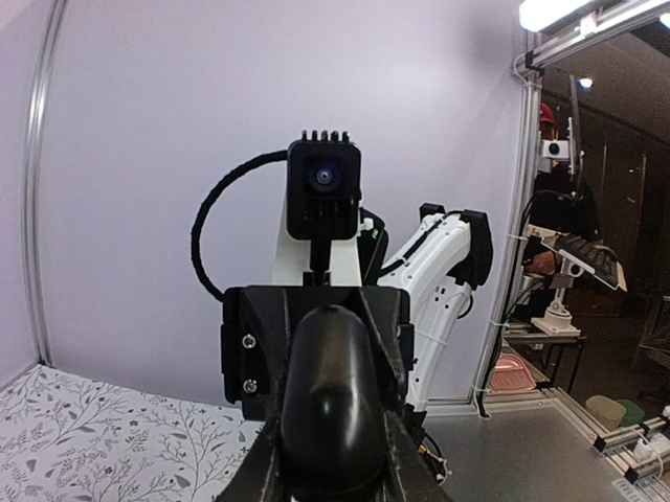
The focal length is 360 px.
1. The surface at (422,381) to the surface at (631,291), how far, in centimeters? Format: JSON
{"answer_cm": 470.8}
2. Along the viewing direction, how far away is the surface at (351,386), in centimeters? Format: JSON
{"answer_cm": 7.3}
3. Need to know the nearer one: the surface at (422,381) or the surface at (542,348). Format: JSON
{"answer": "surface at (422,381)"}
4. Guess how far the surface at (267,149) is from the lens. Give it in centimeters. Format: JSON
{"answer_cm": 61.4}
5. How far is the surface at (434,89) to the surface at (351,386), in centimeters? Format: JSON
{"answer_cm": 65.3}
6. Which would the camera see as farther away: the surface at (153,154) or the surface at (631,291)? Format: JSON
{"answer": "surface at (631,291)"}
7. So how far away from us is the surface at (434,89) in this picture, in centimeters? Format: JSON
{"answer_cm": 60.7}
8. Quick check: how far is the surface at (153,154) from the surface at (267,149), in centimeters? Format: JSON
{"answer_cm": 22.3}
